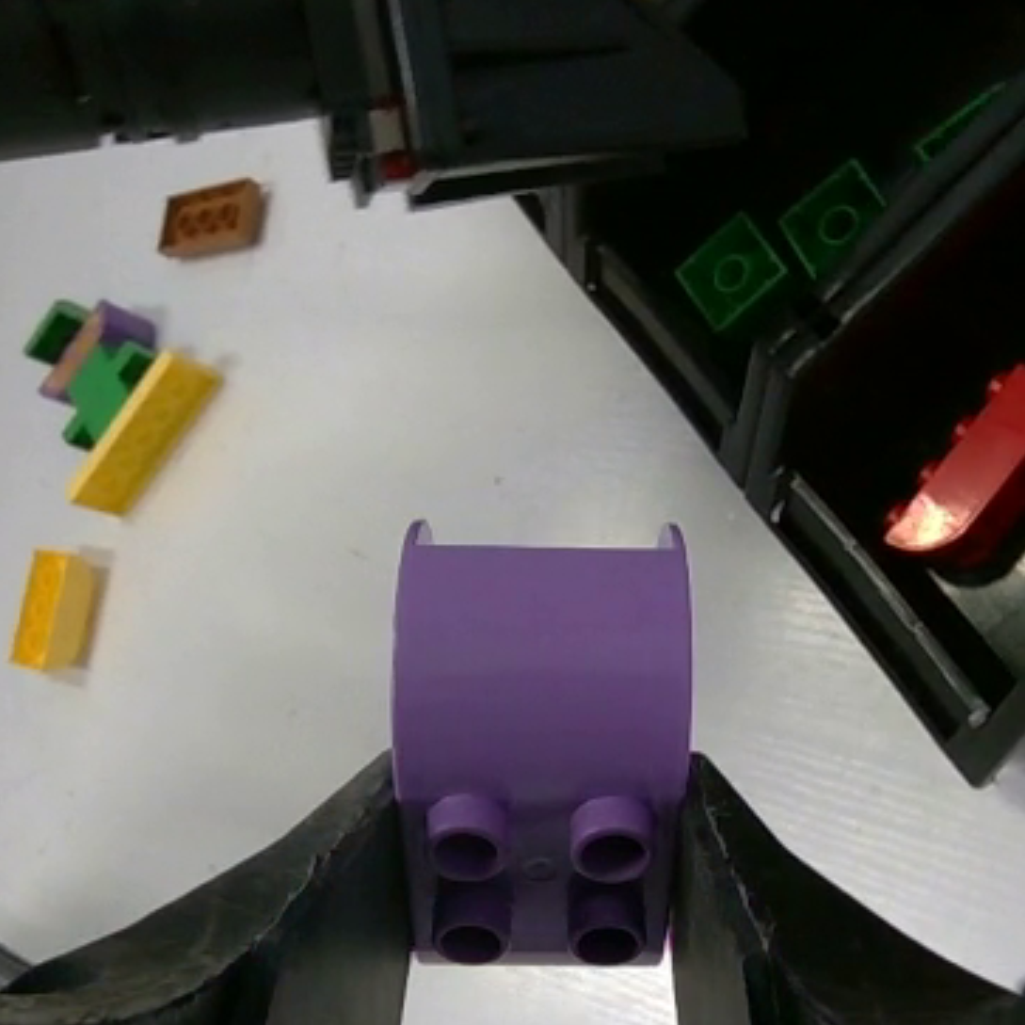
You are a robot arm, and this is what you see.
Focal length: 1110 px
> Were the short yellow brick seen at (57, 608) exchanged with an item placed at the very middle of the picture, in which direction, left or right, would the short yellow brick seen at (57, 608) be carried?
right
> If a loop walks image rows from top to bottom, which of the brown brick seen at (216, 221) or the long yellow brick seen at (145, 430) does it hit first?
the brown brick
